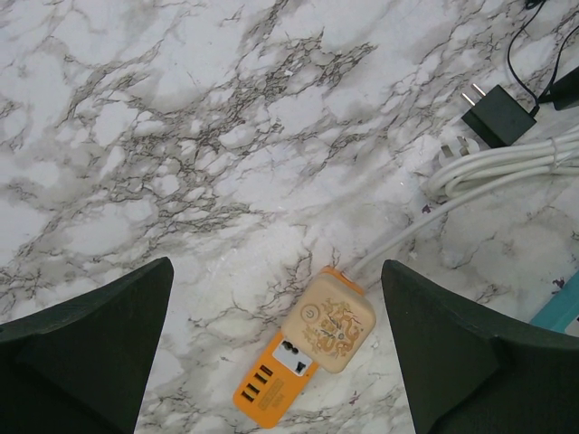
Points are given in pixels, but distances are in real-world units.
The Euclidean distance from the spot at pixel <467, 396> to the spot at pixel <251, 108> measures 34.3 centimetres.
The vector from the spot at pixel <444, 391> to the spot at pixel <166, 71> has a length of 40.2 centimetres.
The distance between the lens and the spot at pixel <166, 71> is 38.5 centimetres.
The picture puts the spot at pixel <444, 391> at a depth of 8.9 centimetres.
When the spot at pixel <365, 288> and the spot at pixel <149, 291> are compared by distance to the camera, the closer is the spot at pixel <149, 291>.
The spot at pixel <467, 396> appears at a camera distance of 7.7 centimetres.
